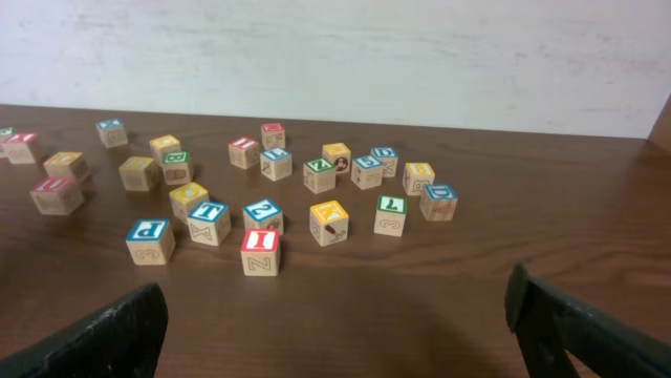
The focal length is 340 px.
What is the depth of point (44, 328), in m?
0.255
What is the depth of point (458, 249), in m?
0.347
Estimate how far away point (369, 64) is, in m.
0.559
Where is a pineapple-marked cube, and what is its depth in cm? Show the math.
Location: (211, 215)
Edge pixels: (188, 223), (230, 223)
Span in pixels = 230 − 188 = 42 px
Real span ≈ 3.9 cm
Depth = focal length × real span ÷ span in pixels = 340 × 3.9 ÷ 42 = 31.6 cm
